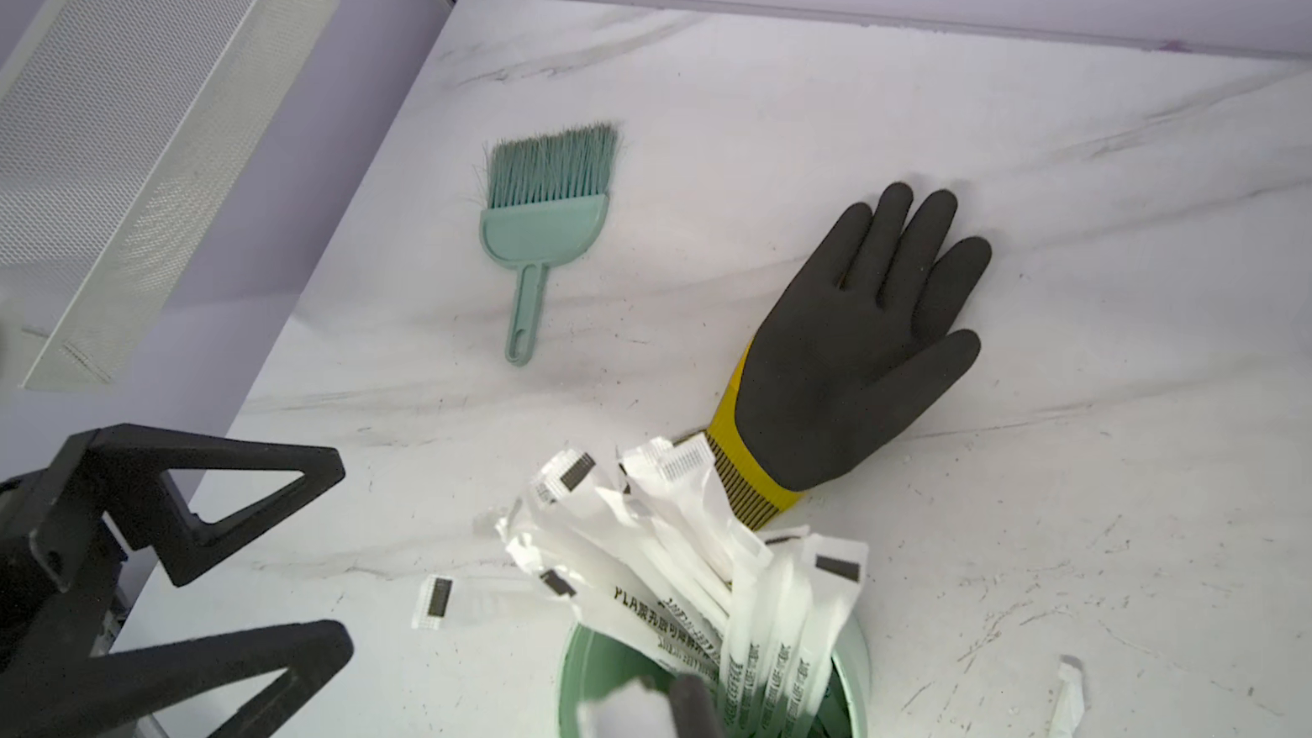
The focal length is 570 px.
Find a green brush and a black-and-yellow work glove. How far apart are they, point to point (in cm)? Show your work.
Green brush: pixel (544, 214), depth ≈ 46.8 cm
Black-and-yellow work glove: pixel (857, 354), depth ≈ 33.7 cm
Difference across the image ≈ 24.2 cm
Depth difference = 46.8 − 33.7 = 13.1 cm
Straight-line distance = √(difference across the image² + depth difference²) = √(24.2² + 13.1²) = 27.5 cm
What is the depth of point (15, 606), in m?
0.167
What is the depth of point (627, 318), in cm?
42.1
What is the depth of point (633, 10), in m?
0.507
